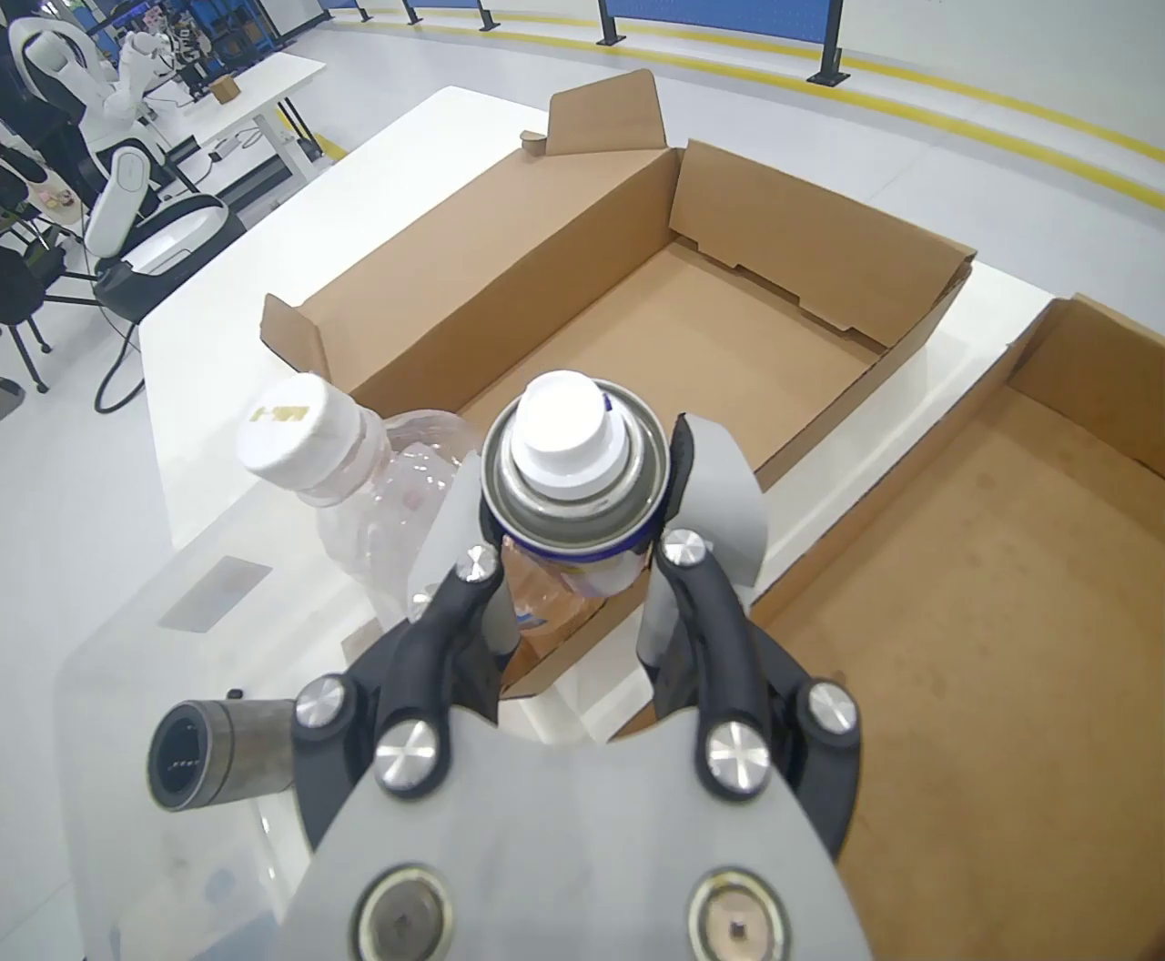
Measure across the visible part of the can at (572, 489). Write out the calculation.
Actual size ≈ 4.5 cm
Opposite edges: (525, 549), (644, 402)
Size in pixels = √((644 − 525)² + (549 − 402)²) = 189 px
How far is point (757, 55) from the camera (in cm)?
203.1
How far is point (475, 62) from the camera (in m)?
2.97
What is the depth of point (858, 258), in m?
0.25
